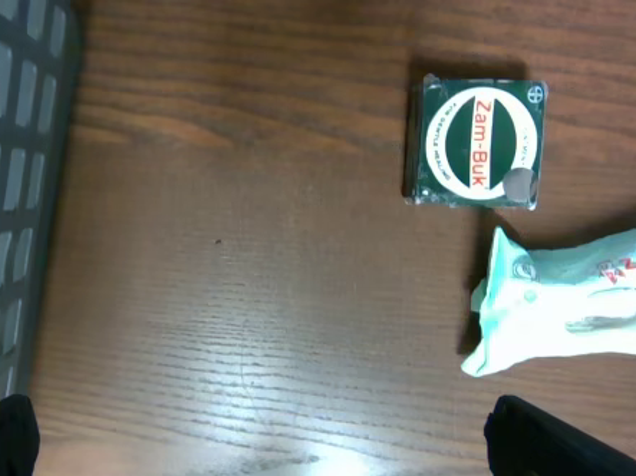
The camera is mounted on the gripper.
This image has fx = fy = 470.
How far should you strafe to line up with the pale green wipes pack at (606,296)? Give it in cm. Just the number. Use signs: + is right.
+17.1

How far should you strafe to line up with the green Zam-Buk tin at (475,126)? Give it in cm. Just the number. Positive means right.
+10.9

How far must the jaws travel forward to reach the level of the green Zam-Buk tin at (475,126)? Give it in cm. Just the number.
16.8

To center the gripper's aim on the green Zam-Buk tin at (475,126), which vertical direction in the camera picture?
up

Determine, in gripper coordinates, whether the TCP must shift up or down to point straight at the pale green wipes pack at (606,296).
down

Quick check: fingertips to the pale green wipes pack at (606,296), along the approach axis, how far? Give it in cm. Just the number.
12.4

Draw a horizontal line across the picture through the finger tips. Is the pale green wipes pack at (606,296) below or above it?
above

